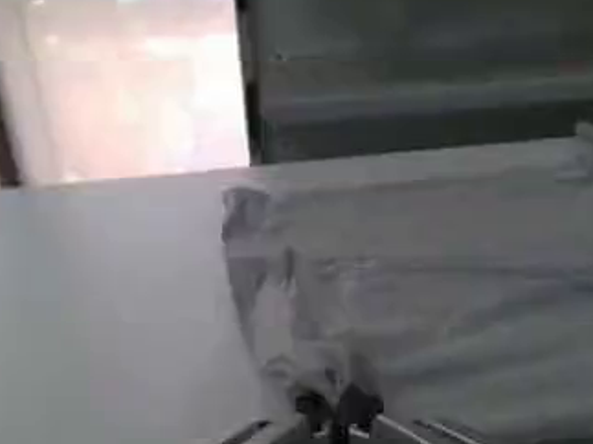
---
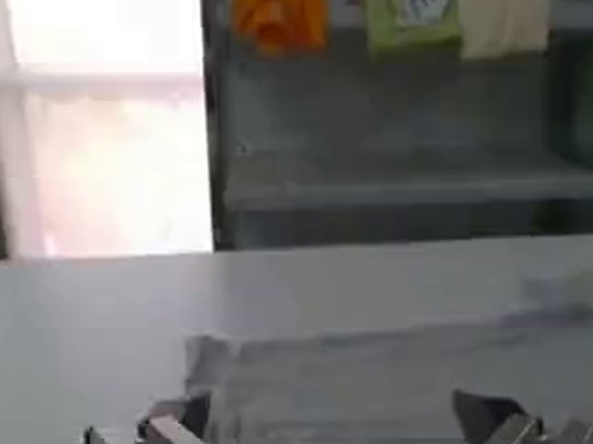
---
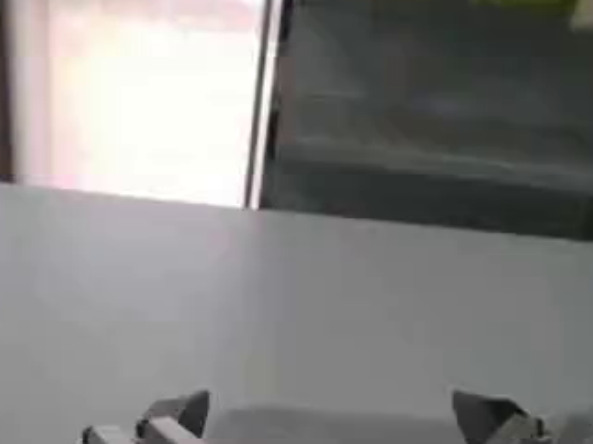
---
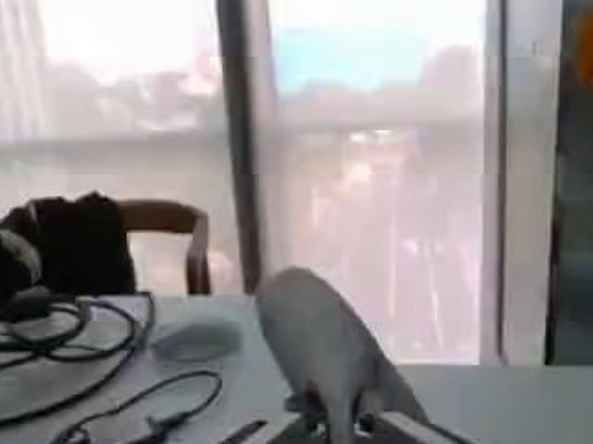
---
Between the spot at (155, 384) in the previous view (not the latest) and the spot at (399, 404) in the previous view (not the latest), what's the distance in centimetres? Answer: Roughly 14 centimeters
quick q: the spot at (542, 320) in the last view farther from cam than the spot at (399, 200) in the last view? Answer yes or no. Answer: No
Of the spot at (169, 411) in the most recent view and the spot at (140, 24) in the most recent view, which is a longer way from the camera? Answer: The spot at (140, 24) in the most recent view
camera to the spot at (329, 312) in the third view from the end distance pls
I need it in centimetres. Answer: Roughly 58 centimeters
